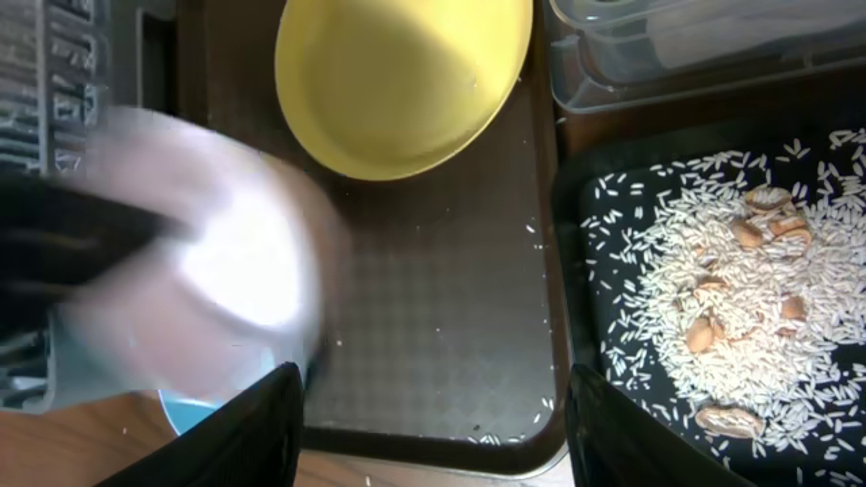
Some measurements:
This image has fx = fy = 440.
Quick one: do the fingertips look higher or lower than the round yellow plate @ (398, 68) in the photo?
Lower.

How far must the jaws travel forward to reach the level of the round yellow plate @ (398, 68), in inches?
9.8 inches.

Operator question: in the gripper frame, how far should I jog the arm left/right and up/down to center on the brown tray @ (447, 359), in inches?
Right 0.4 inches; down 4.5 inches.

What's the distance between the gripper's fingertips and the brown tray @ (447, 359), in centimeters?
19.2 centimeters.

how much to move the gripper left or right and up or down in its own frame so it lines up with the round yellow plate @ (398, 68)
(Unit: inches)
Left 0.9 inches; up 2.1 inches.

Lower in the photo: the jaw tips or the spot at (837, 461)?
The spot at (837, 461).

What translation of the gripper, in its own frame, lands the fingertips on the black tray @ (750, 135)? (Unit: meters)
Right 0.159 meters; up 0.029 meters; forward 0.148 meters.

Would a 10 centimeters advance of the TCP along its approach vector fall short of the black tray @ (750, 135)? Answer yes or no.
Yes.

